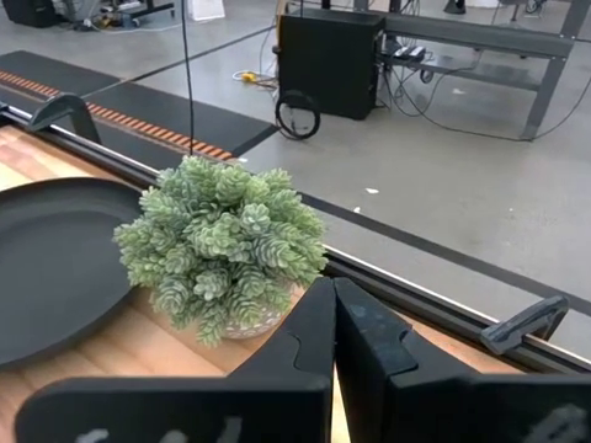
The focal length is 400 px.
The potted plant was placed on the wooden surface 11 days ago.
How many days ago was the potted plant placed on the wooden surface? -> 11 days ago
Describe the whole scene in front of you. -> A bushy, pale green succulent-like plant in a small pot sits on a light wooden surface, next to a round black plate or pan on the left. Dark gripper fingers reach in from the bottom of the view. Beyond the dark edge of the surface is a grey floor with a black mat, a black box, cables and a metal frame.
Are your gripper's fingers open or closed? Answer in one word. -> Closed
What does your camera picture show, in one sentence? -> It shows a small potted green plant and a round black dish on a wooden surface, with dark gripper fingers in the foreground and a workshop-like room behind.
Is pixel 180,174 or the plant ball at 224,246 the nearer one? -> The plant ball at 224,246 sits closer.
